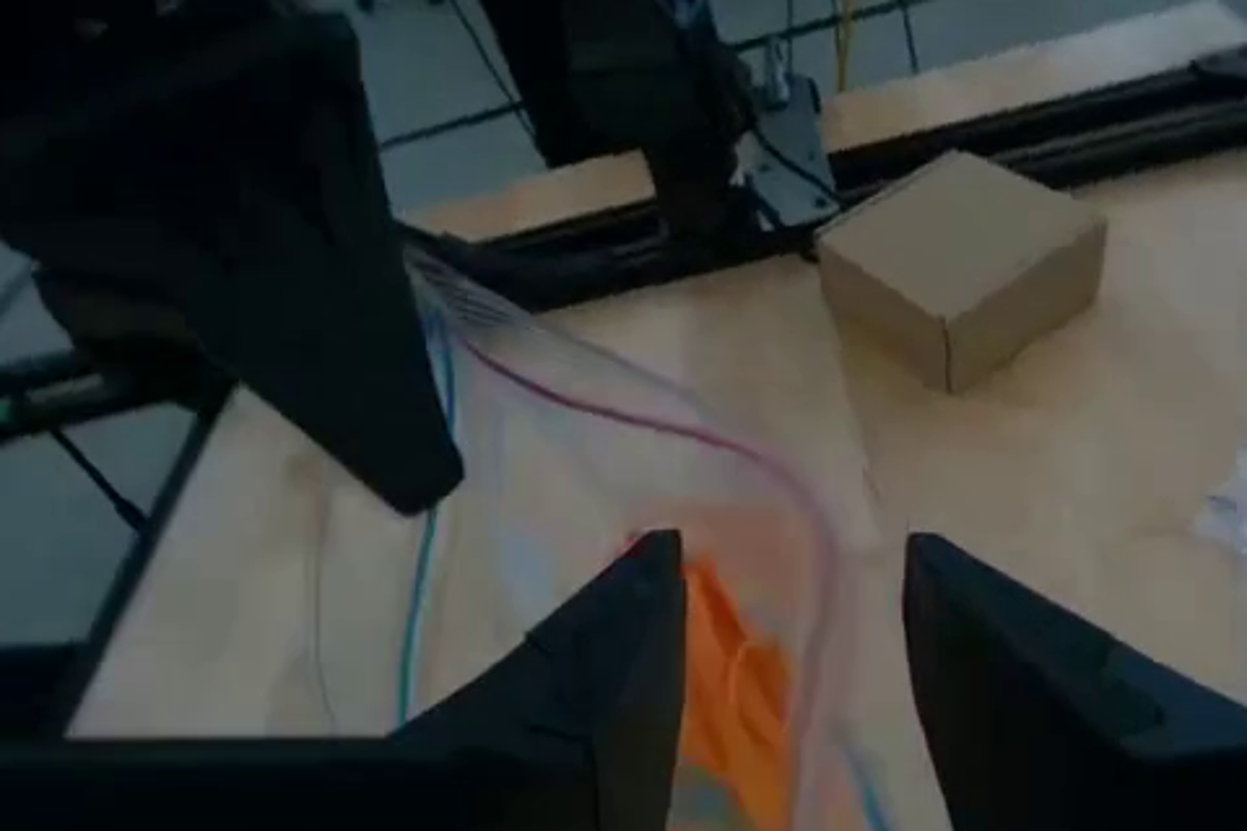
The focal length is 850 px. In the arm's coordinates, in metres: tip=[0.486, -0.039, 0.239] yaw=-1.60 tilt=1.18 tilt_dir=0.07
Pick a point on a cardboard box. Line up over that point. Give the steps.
Cardboard box: at (957, 266)
Going straight down, the gripper lands: below the picture
Error right in the picture ≈ 0.079 m
Error up in the picture ≈ 0.290 m
Picture right, in the arm's axes = (cos(yaw), sin(yaw)) = (cos(-1.60), sin(-1.60)) = (-0.029, -1.000)
Picture up, in the arm's axes = (-sin(yaw), cos(yaw)) = (1.000, -0.029)
Move = error right * picture right + error up * picture up = 0.079 * (-0.029, -1.000) + 0.290 * (1.000, -0.029) = (0.288, -0.087) m
Target = tip + move = (0.486, -0.039) + (0.288, -0.087) = (0.774, -0.126) m
Length of the move = sqrt(0.288^2 + (-0.087)^2) = 0.301 m
Already lined up (within 0.02 m)? 0.301 >= 0.02, so no
